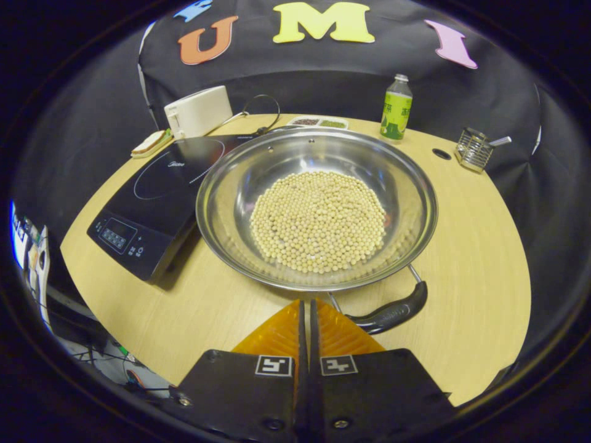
**Question:** Tell me the distance from the viewpoint to the white toaster at (197,111).
(a) 7.7 centimeters
(b) 13.8 centimeters
(c) 24.6 centimeters
(d) 43.8 centimeters
**Answer:** d

**Question:** What distance separates the green bottle at (397,107) from the camera?
(a) 33.4 centimeters
(b) 47.5 centimeters
(c) 23.4 centimeters
**Answer:** a

**Question:** Is the steel pot at (315,209) at less than 20 centimeters from the camera?
(a) Yes
(b) No
**Answer:** b

**Question:** How long would a straight line from the green bottle at (397,107) to the point at (366,171) be?
(a) 24.9 centimeters
(b) 17.4 centimeters
(c) 35.7 centimeters
**Answer:** a

